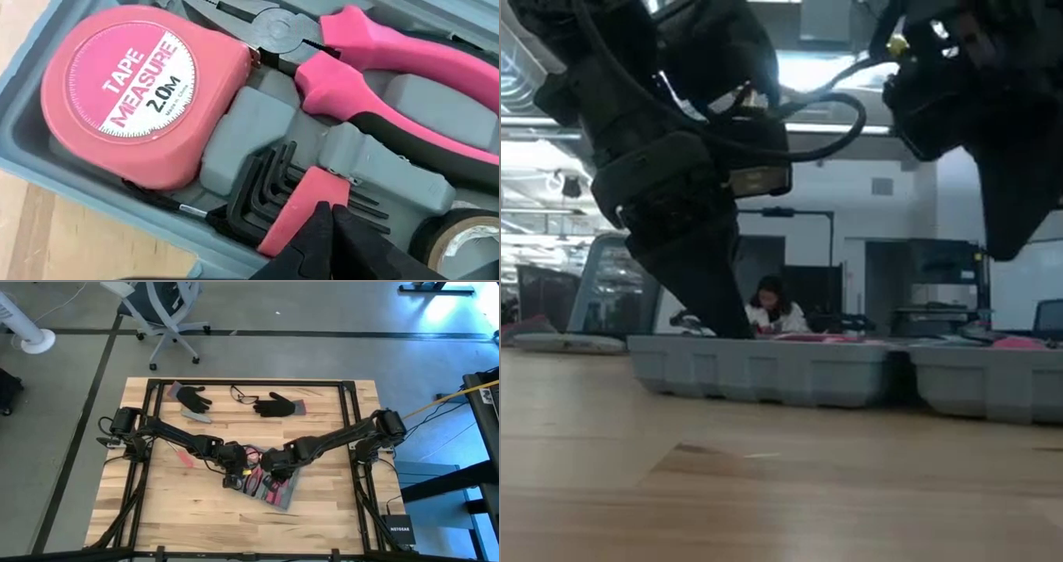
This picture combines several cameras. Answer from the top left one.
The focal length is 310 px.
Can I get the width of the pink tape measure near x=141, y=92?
0.055 m
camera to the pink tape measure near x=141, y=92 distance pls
0.094 m
